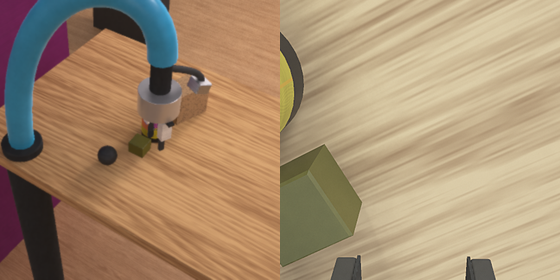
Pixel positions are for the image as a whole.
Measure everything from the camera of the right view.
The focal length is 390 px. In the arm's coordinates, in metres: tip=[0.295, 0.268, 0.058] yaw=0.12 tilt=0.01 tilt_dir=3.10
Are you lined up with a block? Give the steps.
Block: at (302, 206)
Spot straight below the gripper: (415, 177)
Gap right in the image: about -0.047 m
Gap up in the image: about 0.001 m
Image right, in the arm's axes = (cos(yaw), sin(yaw)) = (cos(0.12), sin(0.12)) = (0.993, 0.120)
Image up, in the arm's axes = (-sin(yaw), cos(yaw)) = (-0.120, 0.993)
Move = gap right * image right + gap up * image up = -0.047 * (0.993, 0.120) + 0.001 * (-0.120, 0.993) = (-0.047, -0.005) m
Goal = tip + move = (0.295, 0.268) + (-0.047, -0.005) = (0.248, 0.263) m
Length of the move = sqrt((-0.047)^2 + (-0.005)^2) = 0.047 m
Lined up (within 0.02 m)? 0.047 >= 0.02, so no
